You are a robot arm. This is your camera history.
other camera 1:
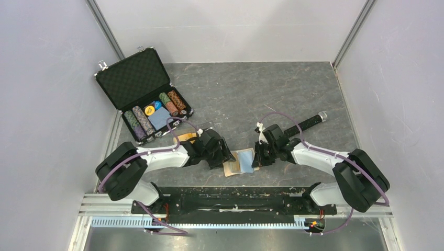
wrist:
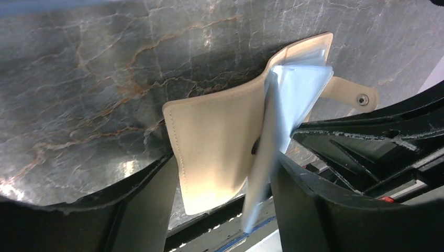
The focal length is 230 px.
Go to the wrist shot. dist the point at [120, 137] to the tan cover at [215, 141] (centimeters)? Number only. 5.7
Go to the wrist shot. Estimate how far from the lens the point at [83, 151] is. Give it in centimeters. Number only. 11.2
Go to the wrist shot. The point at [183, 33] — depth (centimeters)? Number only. 11.1
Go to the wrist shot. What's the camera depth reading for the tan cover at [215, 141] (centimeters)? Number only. 15.0
